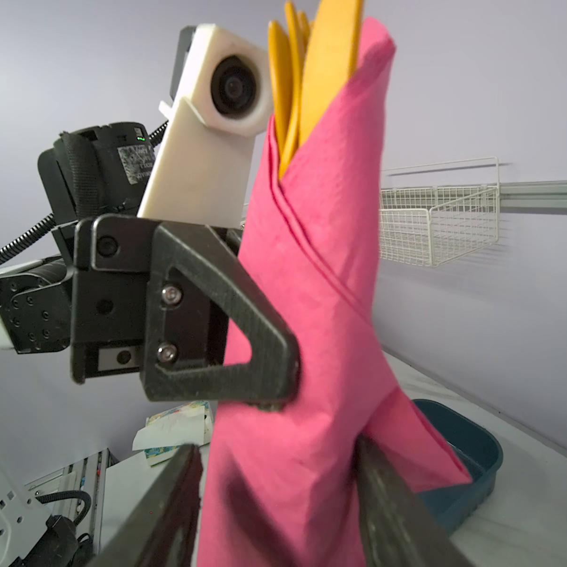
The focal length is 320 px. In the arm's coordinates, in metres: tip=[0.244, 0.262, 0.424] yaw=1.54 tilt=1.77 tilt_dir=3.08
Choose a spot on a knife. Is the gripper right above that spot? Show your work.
Knife: at (331, 64)
Going straight down, the gripper lands at: (269, 456)
Gap right in the picture ≈ 0.029 m
Gap up in the picture ≈ 0.000 m
Picture right, in the arm's axes = (cos(yaw), sin(yaw)) = (cos(1.54), sin(1.54)) = (0.031, 1.000)
Picture up, in the arm's axes = (-sin(yaw), cos(yaw)) = (-1.000, 0.031)
Move = gap right × picture right + gap up × picture up = 0.029 × (0.031, 1.000) + 0.000 × (-1.000, 0.031) = (0.001, 0.029) m
Target = tip + move = (0.244, 0.262) + (0.001, 0.029) = (0.245, 0.291) m
Length of the move = √(0.001² + 0.029²) = 0.029 m
Lined up (within 0.02 m)? 0.029 ≥ 0.02, so no
